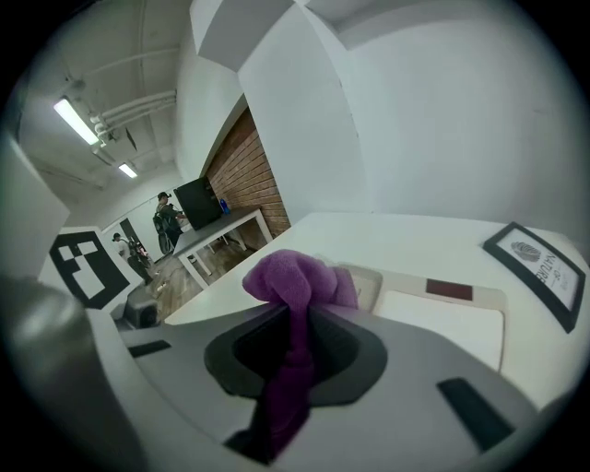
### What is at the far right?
It is a black-framed sign with printed text and a round dark design.

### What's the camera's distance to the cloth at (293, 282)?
98 mm

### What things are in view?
Purple cloth, gripper, tables, framed sign, tray, people, ceiling lights

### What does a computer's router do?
Directs data between networks

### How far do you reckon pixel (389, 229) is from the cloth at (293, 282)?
284 mm

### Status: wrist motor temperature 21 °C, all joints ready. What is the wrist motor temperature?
21 °C

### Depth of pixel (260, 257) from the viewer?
350 mm

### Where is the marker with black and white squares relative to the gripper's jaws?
The marker is to the left of the gripper's jaws.

